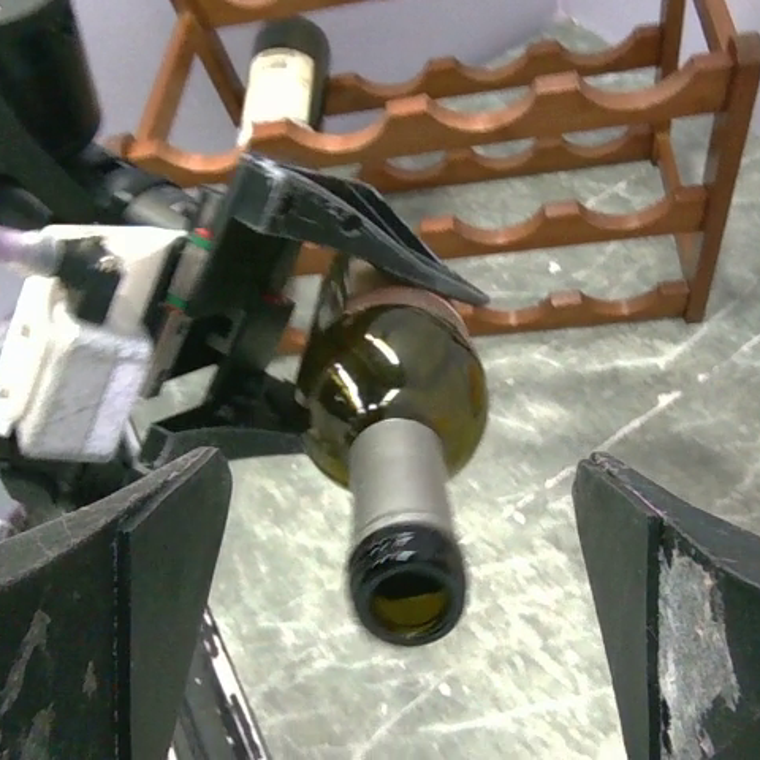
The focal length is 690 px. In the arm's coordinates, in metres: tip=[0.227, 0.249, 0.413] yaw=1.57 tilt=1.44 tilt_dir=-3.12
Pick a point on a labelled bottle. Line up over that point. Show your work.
Labelled bottle: pixel (390, 383)
Where the gripper would land: (421, 502)
Offset right in the image ≈ -0.018 m
Offset up in the image ≈ 0.058 m
Image right, in the arm's axes = (cos(yaw), sin(yaw)) = (cos(1.57), sin(1.57)) = (0.001, 1.000)
Image up, in the arm's axes = (-sin(yaw), cos(yaw)) = (-1.000, 0.001)
Move = offset right · image right + offset up · image up = -0.018 · (0.001, 1.000) + 0.058 · (-1.000, 0.001) = (-0.058, -0.018) m
Goal = tip + move = (0.227, 0.249) + (-0.058, -0.018) = (0.169, 0.231) m
Length of the move = √((-0.058)² + (-0.018)²) = 0.061 m
Lined up already (within 0.02 m)? 0.061 ≥ 0.02, so no
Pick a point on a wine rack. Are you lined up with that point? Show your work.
Wine rack: pixel (708, 83)
Where the gripper would land: (421, 502)
Offset right in the image ≈ 0.152 m
Offset up in the image ≈ 0.313 m
Image right, in the arm's axes = (cos(yaw), sin(yaw)) = (cos(1.57), sin(1.57)) = (0.001, 1.000)
Image up, in the arm's axes = (-sin(yaw), cos(yaw)) = (-1.000, 0.001)
Move = offset right · image right + offset up · image up = 0.152 · (0.001, 1.000) + 0.313 · (-1.000, 0.001) = (-0.313, 0.152) m
Goal = tip + move = (0.227, 0.249) + (-0.313, 0.152) = (-0.086, 0.401) m
Length of the move = √((-0.313)² + 0.152²) = 0.348 m
Lined up (within 0.02 m)? 0.348 ≥ 0.02, so no
